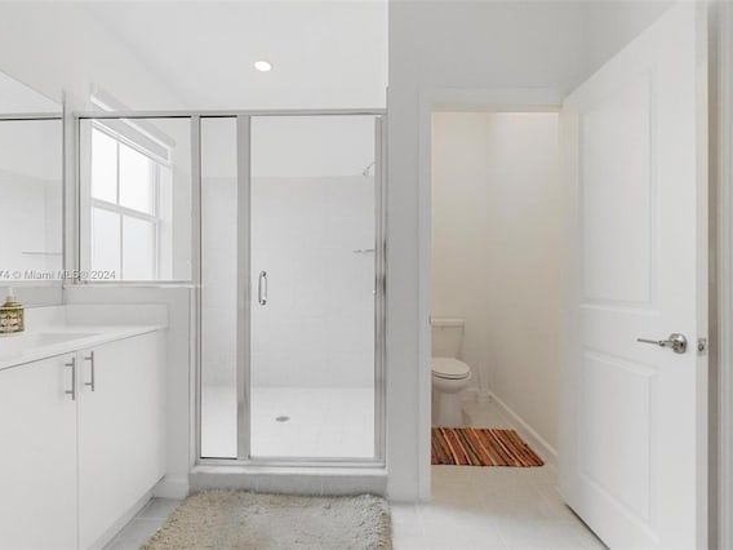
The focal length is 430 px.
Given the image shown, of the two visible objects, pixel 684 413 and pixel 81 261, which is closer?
pixel 684 413

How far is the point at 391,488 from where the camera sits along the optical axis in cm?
214

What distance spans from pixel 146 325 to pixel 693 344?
2248 mm

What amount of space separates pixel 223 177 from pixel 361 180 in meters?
0.72

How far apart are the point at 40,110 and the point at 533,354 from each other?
312 centimetres

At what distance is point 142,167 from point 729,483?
9.13 feet

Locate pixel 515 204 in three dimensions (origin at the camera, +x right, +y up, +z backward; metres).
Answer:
(1.13, 0.53, -3.29)

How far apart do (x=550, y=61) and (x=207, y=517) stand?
269 centimetres

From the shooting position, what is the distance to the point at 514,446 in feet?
9.34

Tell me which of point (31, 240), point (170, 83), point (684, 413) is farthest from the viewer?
point (170, 83)

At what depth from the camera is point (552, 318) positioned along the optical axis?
2.70m

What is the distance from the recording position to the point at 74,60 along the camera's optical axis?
2.30 m

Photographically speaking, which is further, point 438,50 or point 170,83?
point 170,83

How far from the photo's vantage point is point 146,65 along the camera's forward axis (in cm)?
302

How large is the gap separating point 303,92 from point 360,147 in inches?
62.9

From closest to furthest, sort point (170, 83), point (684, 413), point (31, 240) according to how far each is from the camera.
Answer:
point (684, 413) < point (31, 240) < point (170, 83)

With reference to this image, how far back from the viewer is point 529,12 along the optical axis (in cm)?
216

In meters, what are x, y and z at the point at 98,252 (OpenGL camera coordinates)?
(-1.41, 0.12, -2.27)

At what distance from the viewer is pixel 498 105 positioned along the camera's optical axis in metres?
2.16

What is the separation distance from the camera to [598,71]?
6.10 feet

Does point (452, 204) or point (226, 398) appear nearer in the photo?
point (226, 398)

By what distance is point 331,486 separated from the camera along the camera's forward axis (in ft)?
7.04

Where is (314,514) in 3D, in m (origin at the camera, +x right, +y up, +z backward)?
(-0.24, -1.09, -1.97)
